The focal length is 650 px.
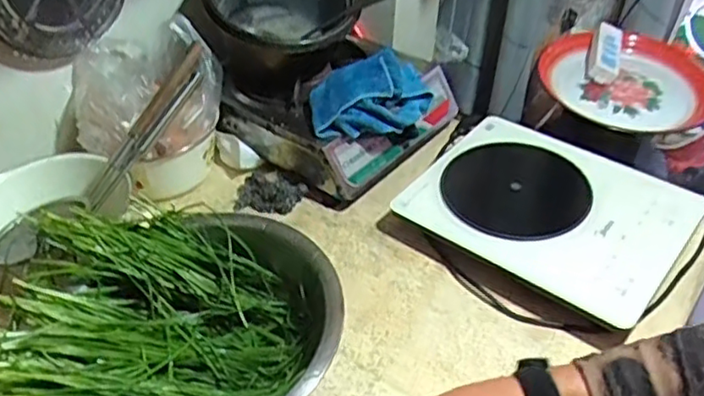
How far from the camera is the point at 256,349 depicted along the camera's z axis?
2.539 ft

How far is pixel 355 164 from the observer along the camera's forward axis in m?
0.934

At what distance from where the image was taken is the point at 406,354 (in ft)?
2.555

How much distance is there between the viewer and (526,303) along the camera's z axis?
80.6 cm

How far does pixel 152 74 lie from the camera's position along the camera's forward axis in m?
1.003

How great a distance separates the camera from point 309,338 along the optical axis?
0.750 m

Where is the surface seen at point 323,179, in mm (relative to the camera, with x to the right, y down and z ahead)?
(-42, -27, 957)

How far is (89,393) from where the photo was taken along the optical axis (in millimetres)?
629

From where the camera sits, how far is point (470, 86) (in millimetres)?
1353

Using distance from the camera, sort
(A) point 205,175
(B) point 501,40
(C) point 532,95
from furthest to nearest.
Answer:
(C) point 532,95
(B) point 501,40
(A) point 205,175

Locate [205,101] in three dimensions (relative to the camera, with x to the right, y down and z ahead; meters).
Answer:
(-0.213, -0.139, 0.942)

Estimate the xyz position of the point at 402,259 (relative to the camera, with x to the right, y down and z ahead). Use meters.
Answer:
(0.069, 0.084, 0.891)

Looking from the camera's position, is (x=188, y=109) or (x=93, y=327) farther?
(x=188, y=109)

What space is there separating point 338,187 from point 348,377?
0.292m

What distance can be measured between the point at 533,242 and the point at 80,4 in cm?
69.3

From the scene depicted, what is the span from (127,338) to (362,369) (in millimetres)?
268

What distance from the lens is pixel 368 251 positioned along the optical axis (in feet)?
2.966

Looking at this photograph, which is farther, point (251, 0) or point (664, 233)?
point (251, 0)

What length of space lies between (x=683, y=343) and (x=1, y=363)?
581 millimetres

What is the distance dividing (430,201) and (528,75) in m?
0.467

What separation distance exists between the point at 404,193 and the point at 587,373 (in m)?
0.551

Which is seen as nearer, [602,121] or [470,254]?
[470,254]

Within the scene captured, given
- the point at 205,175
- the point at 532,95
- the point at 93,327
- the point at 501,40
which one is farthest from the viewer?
the point at 532,95
